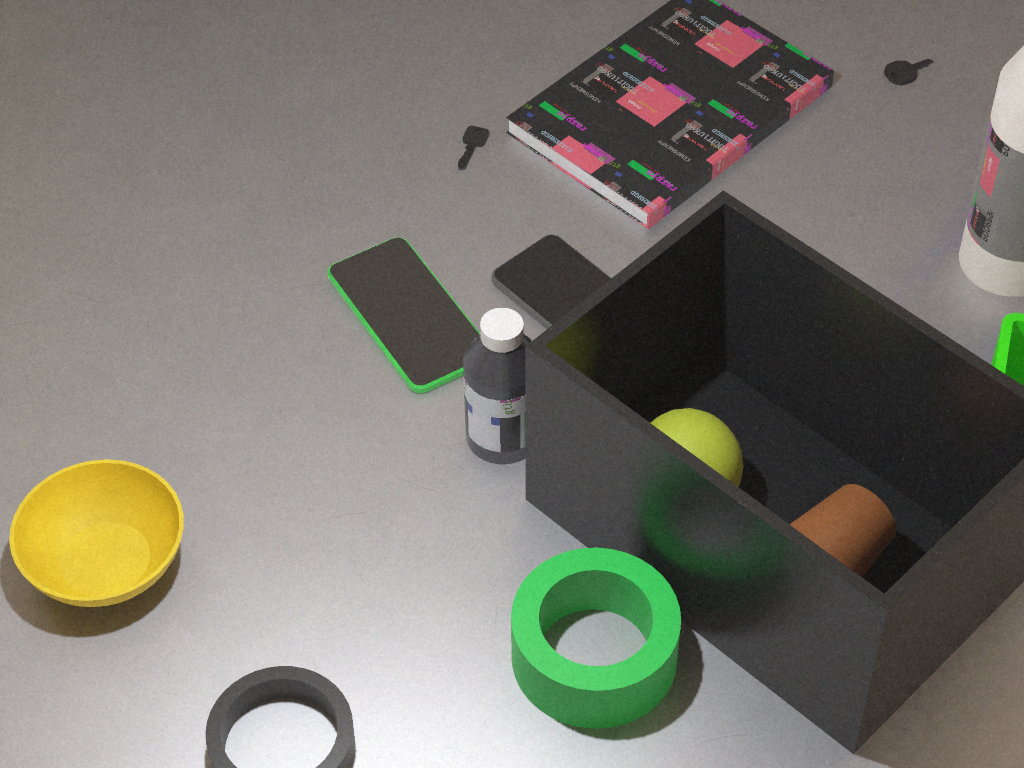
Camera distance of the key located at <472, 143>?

about 1.78 m

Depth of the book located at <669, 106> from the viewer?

about 1.78 m

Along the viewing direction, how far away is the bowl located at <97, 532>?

about 1.53 m

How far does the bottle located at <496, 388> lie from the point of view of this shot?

about 1.50 m

